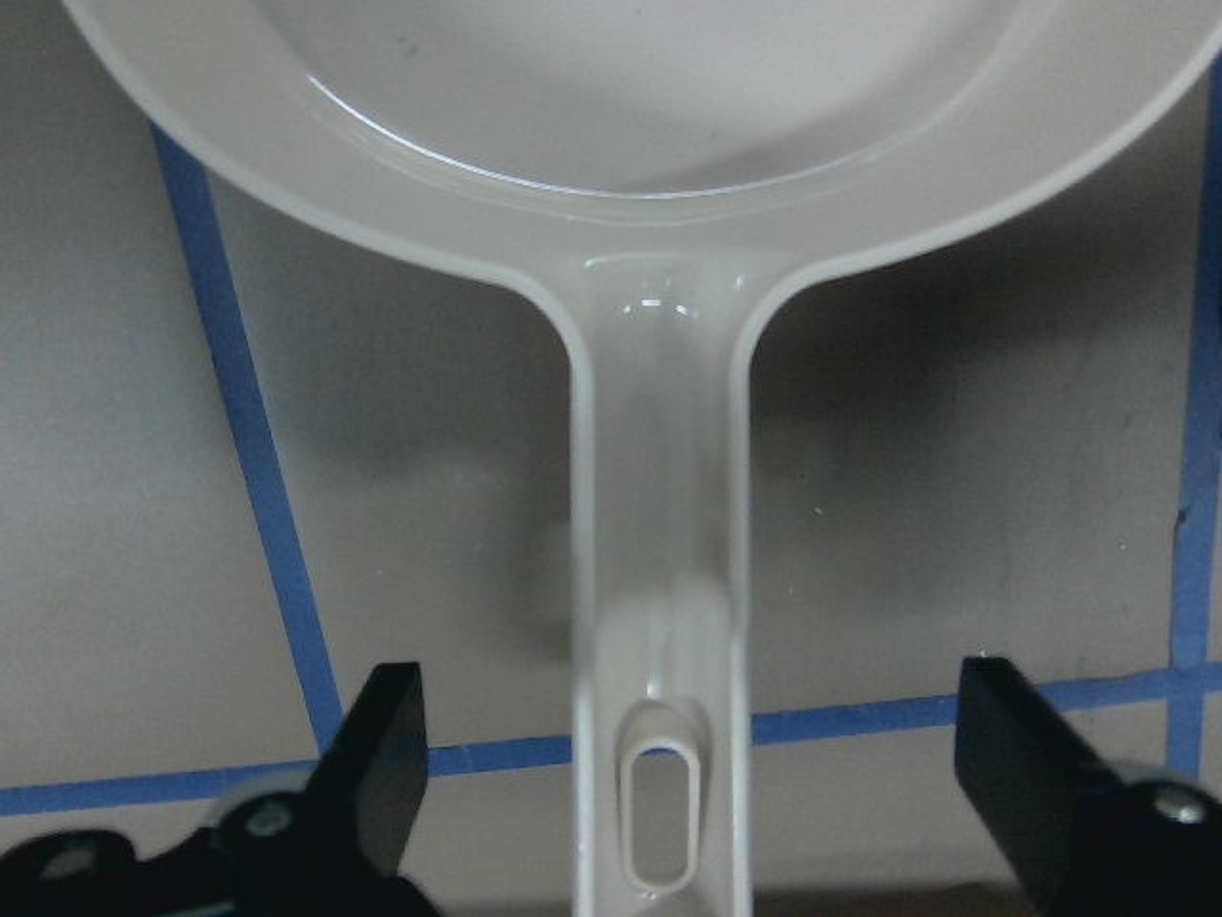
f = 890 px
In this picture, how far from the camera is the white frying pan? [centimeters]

Depth: 20.4 cm.

